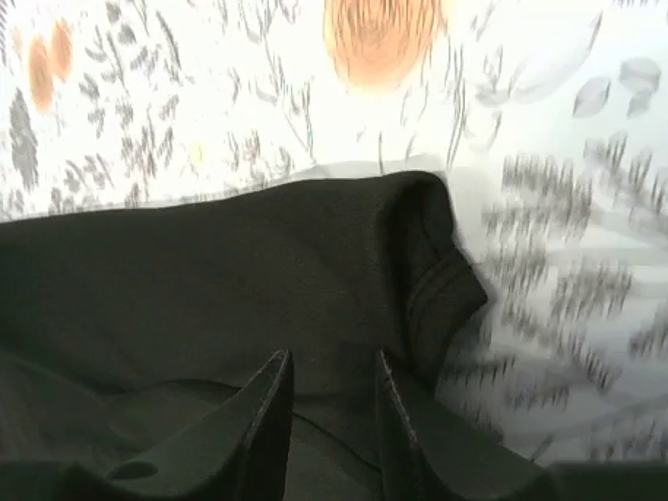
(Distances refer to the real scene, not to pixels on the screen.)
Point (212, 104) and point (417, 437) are 149 mm apart.
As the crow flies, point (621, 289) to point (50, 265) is 322 mm.
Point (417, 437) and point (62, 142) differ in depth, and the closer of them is point (417, 437).
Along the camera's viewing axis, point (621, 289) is 105 mm out.
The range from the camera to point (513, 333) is 122 mm.
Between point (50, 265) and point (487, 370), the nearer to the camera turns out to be point (487, 370).
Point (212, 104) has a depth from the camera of 201 mm.
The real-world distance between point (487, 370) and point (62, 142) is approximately 277 mm.
